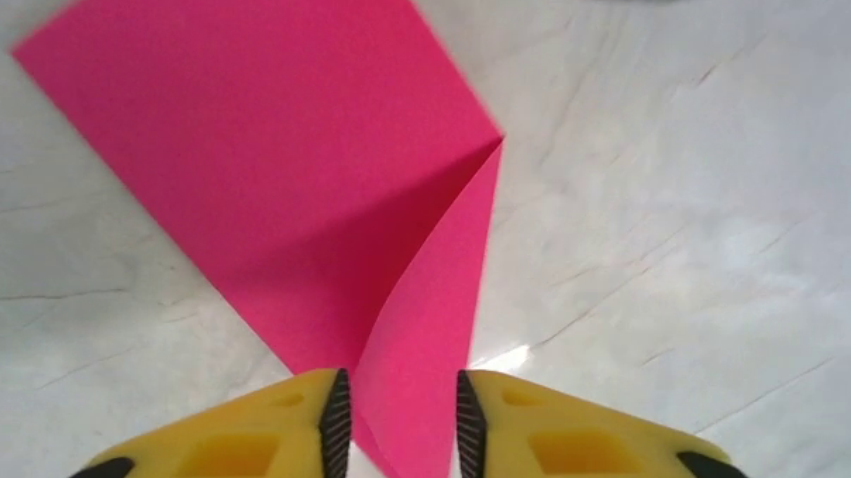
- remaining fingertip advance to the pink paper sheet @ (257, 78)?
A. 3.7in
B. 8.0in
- A
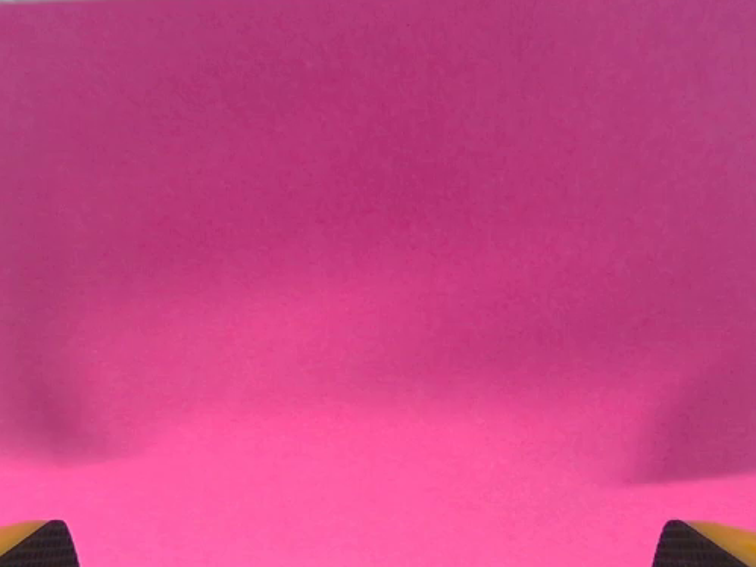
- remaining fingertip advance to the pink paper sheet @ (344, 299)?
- 0.7in.
